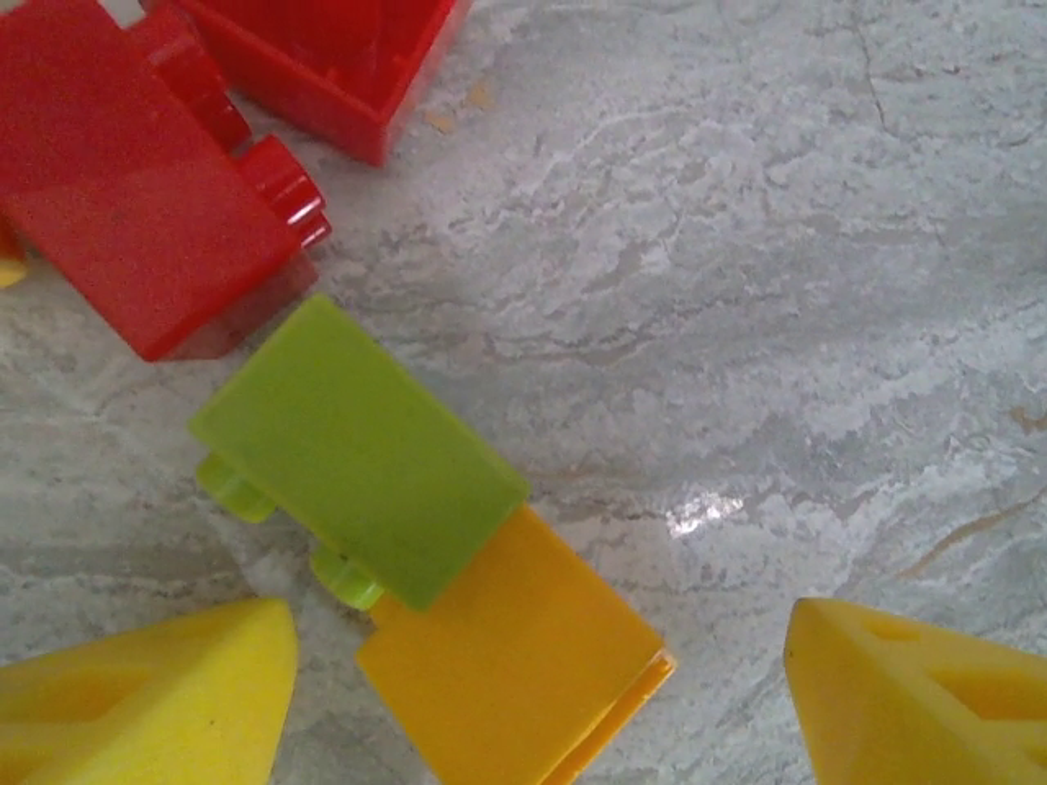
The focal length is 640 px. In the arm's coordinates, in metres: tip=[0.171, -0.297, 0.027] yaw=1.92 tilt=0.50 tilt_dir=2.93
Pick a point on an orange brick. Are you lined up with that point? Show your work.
Orange brick: pixel (509, 656)
Spot straight below the gripper: (540, 634)
Gap right in the picture ≈ -0.008 m
Gap up in the picture ≈ 0.003 m
Picture right, in the arm's axes = (cos(yaw), sin(yaw)) = (cos(1.92), sin(1.92)) = (-0.342, 0.940)
Picture up, in the arm's axes = (-sin(yaw), cos(yaw)) = (-0.940, -0.342)
Move = gap right × picture right + gap up × picture up = -0.008 × (-0.342, 0.940) + 0.003 × (-0.940, -0.342) = (0.000, -0.009) m
New position = tip + move = (0.171, -0.297) + (0.000, -0.009) = (0.171, -0.306) m
Distance to move = √(0.000² + (-0.009)²) = 0.009 m
Lined up (within 0.02 m)? 0.009 < 0.02, so yes
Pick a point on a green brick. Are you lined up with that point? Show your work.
Green brick: pixel (352, 450)
Spot straight below the gripper: (540, 634)
Gap right in the picture ≈ -0.025 m
Gap up in the picture ≈ 0.030 m
Picture right, in the arm's axes = (cos(yaw), sin(yaw)) = (cos(1.92), sin(1.92)) = (-0.342, 0.940)
Picture up, in the arm's axes = (-sin(yaw), cos(yaw)) = (-0.940, -0.342)
Move = gap right × picture right + gap up × picture up = -0.025 × (-0.342, 0.940) + 0.030 × (-0.940, -0.342) = (-0.020, -0.034) m
New position = tip + move = (0.171, -0.297) + (-0.020, -0.034) = (0.151, -0.331) m
Distance to move = √((-0.020)² + (-0.034)²) = 0.039 m
Lined up (within 0.02 m)? 0.039 ≥ 0.02, so no
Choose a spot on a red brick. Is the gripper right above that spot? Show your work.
Red brick: pixel (139, 215)
Spot straight below the gripper: (540, 634)
Gap right in the picture ≈ -0.045 m
Gap up in the picture ≈ 0.054 m
Picture right, in the arm's axes = (cos(yaw), sin(yaw)) = (cos(1.92), sin(1.92)) = (-0.342, 0.940)
Picture up, in the arm's axes = (-sin(yaw), cos(yaw)) = (-0.940, -0.342)
Move = gap right × picture right + gap up × picture up = -0.045 × (-0.342, 0.940) + 0.054 × (-0.940, -0.342) = (-0.035, -0.061) m
New position = tip + move = (0.171, -0.297) + (-0.035, -0.061) = (0.136, -0.358) m
Distance to move = √((-0.035)² + (-0.061)²) = 0.070 m
Lined up (within 0.02 m)? 0.070 ≥ 0.02, so no
